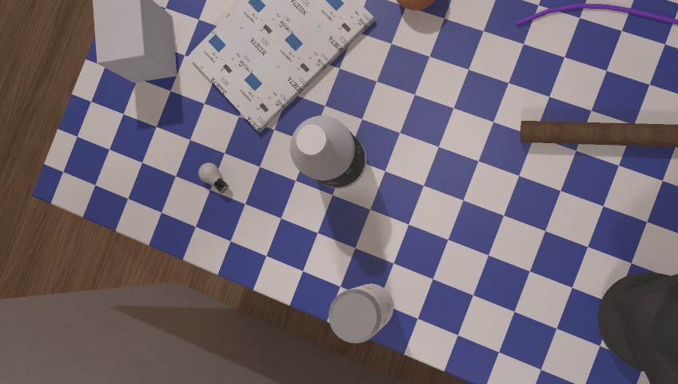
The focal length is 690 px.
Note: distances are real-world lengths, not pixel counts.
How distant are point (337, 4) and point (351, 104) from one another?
12.3 centimetres

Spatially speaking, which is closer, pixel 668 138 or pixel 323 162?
pixel 323 162

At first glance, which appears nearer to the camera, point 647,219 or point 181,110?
point 647,219

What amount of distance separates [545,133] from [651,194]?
0.136 m

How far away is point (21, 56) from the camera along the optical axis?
1634 millimetres

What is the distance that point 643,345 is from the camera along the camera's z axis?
65.6 cm

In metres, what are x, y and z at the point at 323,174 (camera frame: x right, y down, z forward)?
(-0.016, -0.019, 0.718)

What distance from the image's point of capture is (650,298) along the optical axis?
0.643m

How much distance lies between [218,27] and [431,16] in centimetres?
26.4

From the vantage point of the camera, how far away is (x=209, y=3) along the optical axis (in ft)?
2.899

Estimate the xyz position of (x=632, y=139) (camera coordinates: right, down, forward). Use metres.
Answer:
(0.322, -0.057, 0.758)

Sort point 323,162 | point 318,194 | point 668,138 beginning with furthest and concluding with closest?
point 318,194 > point 668,138 > point 323,162

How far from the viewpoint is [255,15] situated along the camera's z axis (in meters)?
0.858

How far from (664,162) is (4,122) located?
1.438 m

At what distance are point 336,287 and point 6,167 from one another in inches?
44.04

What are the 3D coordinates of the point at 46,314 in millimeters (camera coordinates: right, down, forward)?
(-403, 168, 955)

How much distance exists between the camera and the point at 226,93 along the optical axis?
85.6cm

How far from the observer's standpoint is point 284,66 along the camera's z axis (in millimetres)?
846

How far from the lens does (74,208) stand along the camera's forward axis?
891mm

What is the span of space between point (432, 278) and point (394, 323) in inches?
2.74

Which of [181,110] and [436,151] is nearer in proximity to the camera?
[436,151]

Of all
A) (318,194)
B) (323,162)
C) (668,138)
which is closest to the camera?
(323,162)

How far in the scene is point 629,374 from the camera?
0.759 m
